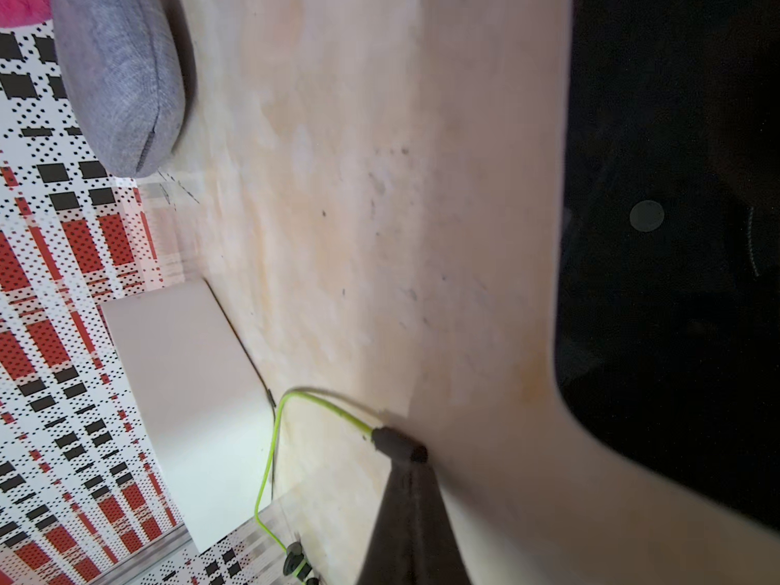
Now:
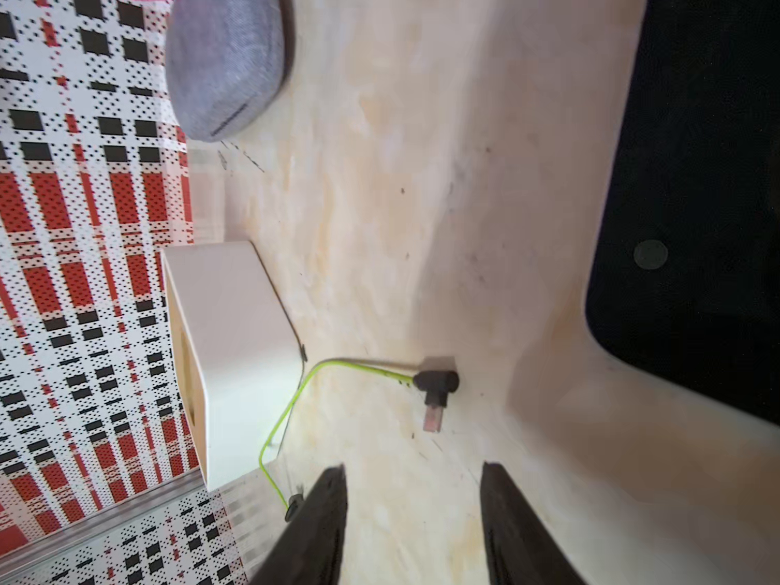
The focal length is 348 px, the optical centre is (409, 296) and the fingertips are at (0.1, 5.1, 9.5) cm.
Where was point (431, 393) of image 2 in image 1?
[396, 469]
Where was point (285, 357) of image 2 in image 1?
[251, 407]
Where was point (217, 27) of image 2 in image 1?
[90, 45]
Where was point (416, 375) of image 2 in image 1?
[378, 429]
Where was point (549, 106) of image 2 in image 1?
[468, 79]
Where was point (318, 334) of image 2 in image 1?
[279, 378]
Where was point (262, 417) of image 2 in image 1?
[240, 471]
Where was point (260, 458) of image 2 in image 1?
[257, 504]
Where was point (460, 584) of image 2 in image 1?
out of view
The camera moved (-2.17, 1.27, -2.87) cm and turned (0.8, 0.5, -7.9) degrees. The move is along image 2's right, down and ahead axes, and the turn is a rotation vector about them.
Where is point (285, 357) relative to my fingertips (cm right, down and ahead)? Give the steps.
Match in image 1: (251, 407)
Lens distortion: small
Without the rotation = (251, 407) rotated by (-0.8, -0.5, 7.9) degrees = (232, 390)
Parallax in x = 232 - 285 = -53 px
Pixels from centre = 232 - 409 = -177 px
Depth = (focal length * move right - pixels from centre * move ahead) / parallax = (348 * (-2.17) - (-177) * (-2.87)) / (-53) = (-755.16 - 507.99) / (-53) = -1263.15 / (-53) = 23.8 cm
Right of the camera ≈ -8.5 cm
Down from the camera ≈ 3.9 cm
From the fingertips = (right, down, depth) - fingertips = (-8.5, 3.9, 23.8) - (0.1, 5.1, 9.5) = (-8.6, -1.2, 14.3) cm
Between the fingers? no
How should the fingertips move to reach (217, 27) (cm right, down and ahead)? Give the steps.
Match in image 1: (90, 45)
Lens distortion: small
Without the rotation = (90, 45) rotated by (-0.8, -0.5, 7.9) degrees = (125, 9)
Parallax in x = 125 - 217 = -92 px
Pixels from centre = 125 - 409 = -284 px
Depth = (focal length * move right - pixels from centre * move ahead) / parallax = (348 * (-2.17) - (-284) * (-2.87)) / (-92) = (-755.16 - 815.08) / (-92) = -1570.24 / (-92) = 17.1 cm
Right of the camera ≈ -9.5 cm
Down from the camera ≈ -12.4 cm
From the fingertips = (right, down, depth) - fingertips = (-9.5, -12.4, 17.1) - (0.1, 5.1, 9.5) = (-9.6, -17.5, 7.6) cm
Between the fingers? no
